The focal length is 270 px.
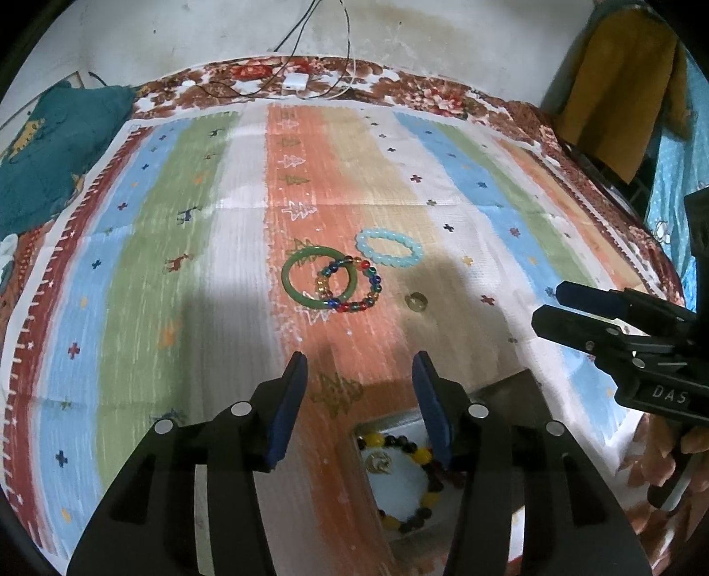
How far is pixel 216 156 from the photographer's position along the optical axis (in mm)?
360

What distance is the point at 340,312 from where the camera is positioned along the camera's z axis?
0.804 feet

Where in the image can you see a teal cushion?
(53, 151)

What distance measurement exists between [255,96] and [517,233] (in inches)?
27.35

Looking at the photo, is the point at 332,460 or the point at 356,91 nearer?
the point at 332,460

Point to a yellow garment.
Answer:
(621,89)

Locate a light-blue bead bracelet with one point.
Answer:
(389,247)

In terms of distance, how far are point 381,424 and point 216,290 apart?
186mm

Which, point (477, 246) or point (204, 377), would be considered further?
point (477, 246)

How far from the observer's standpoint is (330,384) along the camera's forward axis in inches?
8.05

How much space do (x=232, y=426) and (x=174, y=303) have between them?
7.96 inches

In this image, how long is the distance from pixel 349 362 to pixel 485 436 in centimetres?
16.3

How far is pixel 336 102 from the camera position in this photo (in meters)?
0.57

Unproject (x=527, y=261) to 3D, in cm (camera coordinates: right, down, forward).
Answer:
(25.1, -4.7, 34.9)

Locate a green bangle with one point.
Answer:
[295, 284]

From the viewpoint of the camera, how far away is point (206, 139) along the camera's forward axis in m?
0.39

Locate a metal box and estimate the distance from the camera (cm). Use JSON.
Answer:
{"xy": [501, 390], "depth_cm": 16.8}

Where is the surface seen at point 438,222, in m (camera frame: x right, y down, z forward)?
(0.107, -0.095, 0.349)

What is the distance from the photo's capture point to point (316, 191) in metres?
0.34

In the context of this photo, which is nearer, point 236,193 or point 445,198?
point 236,193

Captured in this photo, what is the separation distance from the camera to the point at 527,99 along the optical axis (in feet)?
2.85

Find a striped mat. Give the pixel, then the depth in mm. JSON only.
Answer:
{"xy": [222, 266], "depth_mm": 246}

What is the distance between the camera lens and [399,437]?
184 millimetres
